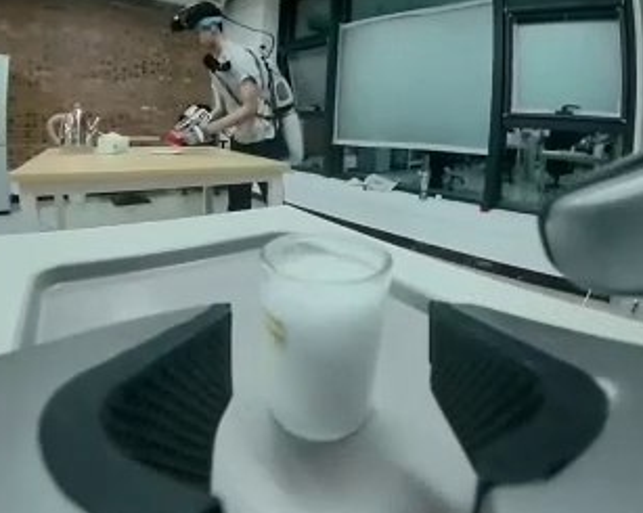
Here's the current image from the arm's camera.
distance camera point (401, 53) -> 195.5 cm
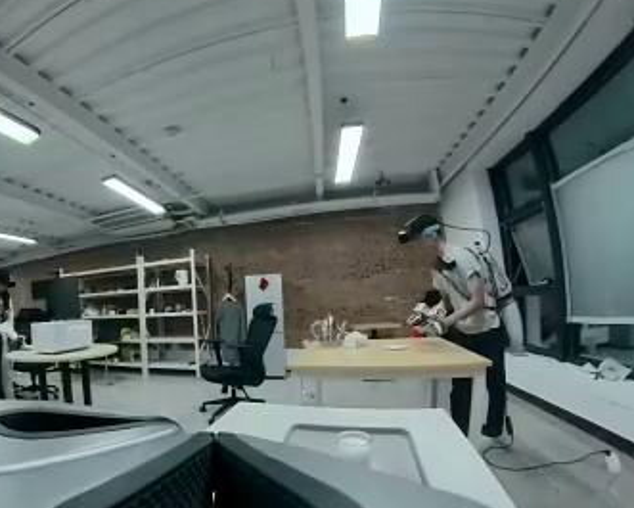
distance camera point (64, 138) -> 183.8 cm
